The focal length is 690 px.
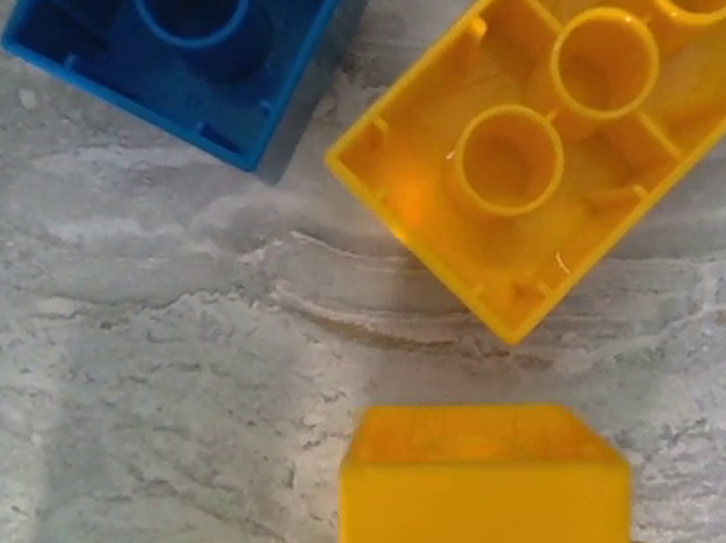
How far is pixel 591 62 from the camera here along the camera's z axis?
9.0 cm

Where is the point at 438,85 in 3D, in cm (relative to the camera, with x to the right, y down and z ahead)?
(1.0, -2.3, 8.8)

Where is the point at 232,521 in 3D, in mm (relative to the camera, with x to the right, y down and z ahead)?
(-20, 38, 105)

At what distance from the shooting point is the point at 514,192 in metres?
0.095

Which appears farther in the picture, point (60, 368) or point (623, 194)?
point (60, 368)

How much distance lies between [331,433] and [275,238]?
0.031 meters

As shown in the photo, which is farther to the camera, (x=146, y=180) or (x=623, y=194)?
(x=146, y=180)

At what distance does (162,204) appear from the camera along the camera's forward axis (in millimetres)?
104

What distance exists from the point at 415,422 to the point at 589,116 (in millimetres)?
45

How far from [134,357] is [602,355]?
0.233 ft

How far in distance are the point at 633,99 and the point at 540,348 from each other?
3.9 cm

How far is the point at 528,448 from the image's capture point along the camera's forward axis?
0.257 ft

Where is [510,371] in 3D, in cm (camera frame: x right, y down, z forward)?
(2.3, 1.5, 10.4)

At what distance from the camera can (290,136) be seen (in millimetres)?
91

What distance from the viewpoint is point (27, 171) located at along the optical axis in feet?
0.344

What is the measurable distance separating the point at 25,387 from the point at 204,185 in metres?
0.041

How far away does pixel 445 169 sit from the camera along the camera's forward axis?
0.091 meters

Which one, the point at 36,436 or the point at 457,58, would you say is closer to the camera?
the point at 457,58

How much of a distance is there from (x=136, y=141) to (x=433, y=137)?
1.73 inches

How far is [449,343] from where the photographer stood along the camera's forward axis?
10.4 centimetres

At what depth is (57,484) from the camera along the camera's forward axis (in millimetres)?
106
